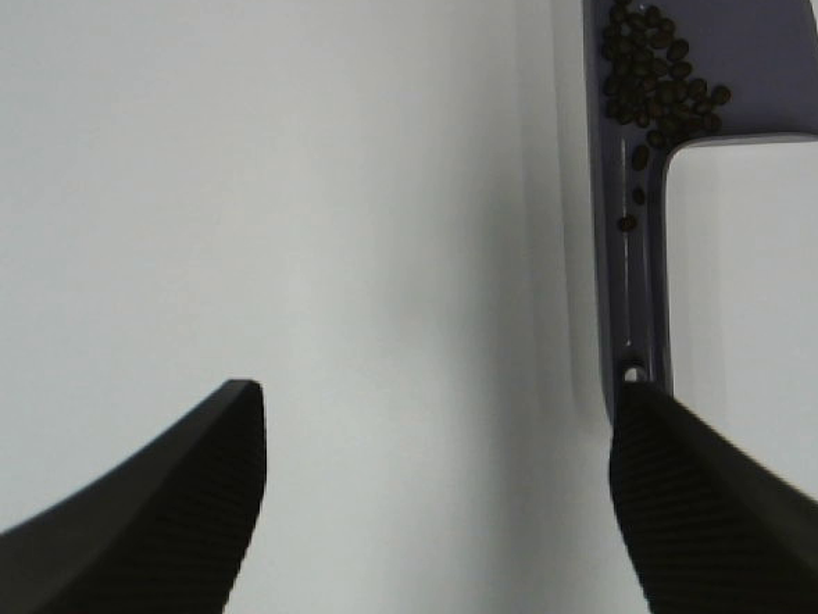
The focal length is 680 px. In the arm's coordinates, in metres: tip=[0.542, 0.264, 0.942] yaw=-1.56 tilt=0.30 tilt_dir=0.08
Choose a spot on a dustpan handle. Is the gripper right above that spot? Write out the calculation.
Dustpan handle: at (635, 296)
Where the gripper would land: (441, 286)
Offset right in the image ~ 0.097 m
Offset up in the image ~ -0.002 m
Image right, in the arm's axes = (cos(yaw), sin(yaw)) = (cos(-1.56), sin(-1.56)) = (0.011, -1.000)
Image up, in the arm's axes = (-sin(yaw), cos(yaw)) = (1.000, 0.011)
Move = offset right * image right + offset up * image up = 0.097 * (0.011, -1.000) + (-0.002) * (1.000, 0.011) = (-0.001, -0.097) m
New position = tip + move = (0.542, 0.264) + (-0.001, -0.097) = (0.541, 0.167) m
Distance to move = sqrt((-0.001)**2 + (-0.097)**2) = 0.097 m
Lined up (within 0.02 m)? 0.097 >= 0.02, so no
